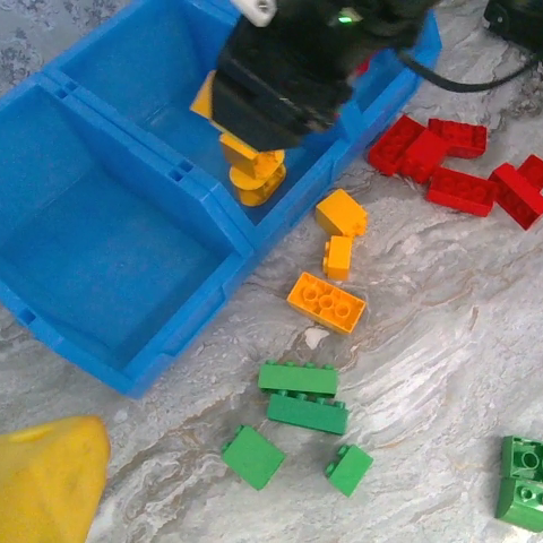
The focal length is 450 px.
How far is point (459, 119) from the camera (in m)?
0.504
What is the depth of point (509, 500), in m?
0.335
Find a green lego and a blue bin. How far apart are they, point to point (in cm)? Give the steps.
Green lego: pixel (251, 455), depth ≈ 33.7 cm
Blue bin: pixel (101, 220), depth ≈ 44.7 cm
Offset in the image plane ≈ 25.6 cm
Depth offset = 44.7 − 33.7 = 11.0 cm
Straight-line distance = √(offset in the image plane² + depth offset²) = √(25.6² + 11.0²) = 27.9 cm
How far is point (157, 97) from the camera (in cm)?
48.8
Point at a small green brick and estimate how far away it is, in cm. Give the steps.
Location: (296, 410)
Edges: (270, 403), (346, 420)
Span in the image = √((346 − 270)² + (420 − 403)²) = 78 px
Physical span ≈ 6.2 cm
Distance = focal length × physical span ÷ span in the image = 450 × 6.2 ÷ 78 = 35.8 cm
